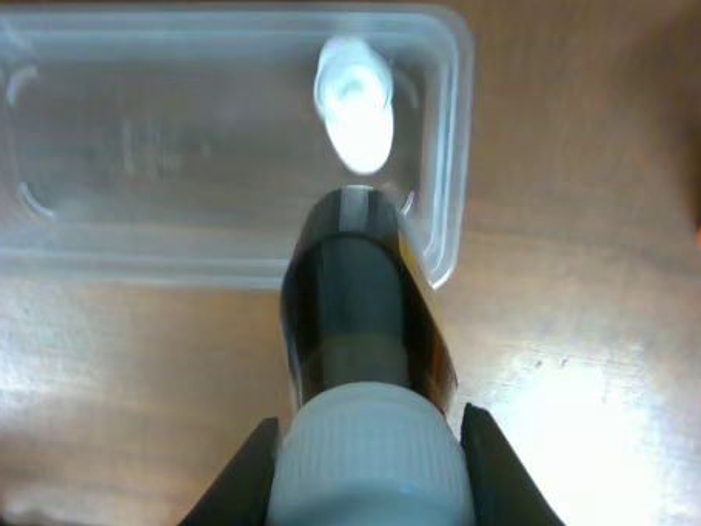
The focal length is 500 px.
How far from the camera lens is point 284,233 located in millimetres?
356

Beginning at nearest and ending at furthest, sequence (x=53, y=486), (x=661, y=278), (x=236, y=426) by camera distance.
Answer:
(x=661, y=278) < (x=236, y=426) < (x=53, y=486)

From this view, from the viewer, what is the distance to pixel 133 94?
0.34 metres

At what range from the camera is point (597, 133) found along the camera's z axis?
0.32 meters

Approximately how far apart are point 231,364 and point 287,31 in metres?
0.24

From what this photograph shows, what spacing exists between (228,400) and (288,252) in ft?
0.43

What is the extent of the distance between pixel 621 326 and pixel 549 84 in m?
0.17

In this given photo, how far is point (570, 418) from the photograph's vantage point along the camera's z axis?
1.231ft

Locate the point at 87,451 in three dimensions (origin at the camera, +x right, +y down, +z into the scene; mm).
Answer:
(-224, 159, 419)

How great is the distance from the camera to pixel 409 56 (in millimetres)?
321

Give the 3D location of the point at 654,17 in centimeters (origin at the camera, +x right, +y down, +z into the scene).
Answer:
(18.6, -15.0, 30.5)

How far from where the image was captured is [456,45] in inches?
12.50

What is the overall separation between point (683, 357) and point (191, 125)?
15.03 inches

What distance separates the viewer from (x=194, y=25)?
1.067 ft

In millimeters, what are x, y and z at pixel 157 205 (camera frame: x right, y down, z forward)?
(-139, -41, 358)

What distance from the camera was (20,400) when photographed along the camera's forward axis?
41.1 cm

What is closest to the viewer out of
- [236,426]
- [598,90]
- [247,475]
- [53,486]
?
[247,475]

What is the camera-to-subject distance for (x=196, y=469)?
0.41 metres

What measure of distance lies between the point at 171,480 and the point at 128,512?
0.186 feet

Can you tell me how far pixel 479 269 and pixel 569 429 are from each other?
0.474 feet

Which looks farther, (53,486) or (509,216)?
(53,486)

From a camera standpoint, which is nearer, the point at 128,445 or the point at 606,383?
the point at 606,383

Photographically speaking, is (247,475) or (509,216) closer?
(247,475)
